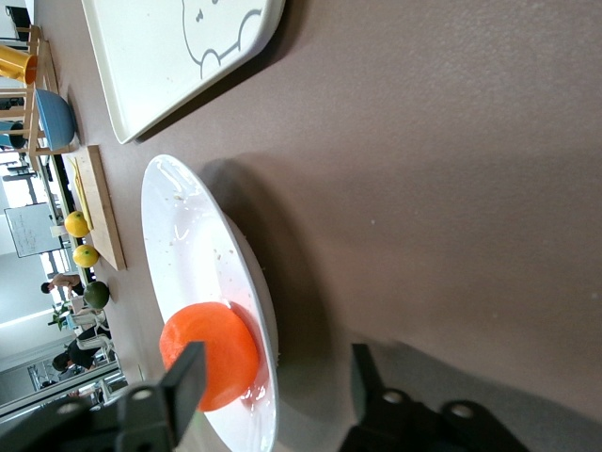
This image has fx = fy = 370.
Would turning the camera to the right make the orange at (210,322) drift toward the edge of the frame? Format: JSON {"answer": "yes"}
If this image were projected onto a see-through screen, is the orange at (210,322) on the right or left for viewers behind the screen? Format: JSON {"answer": "right"}
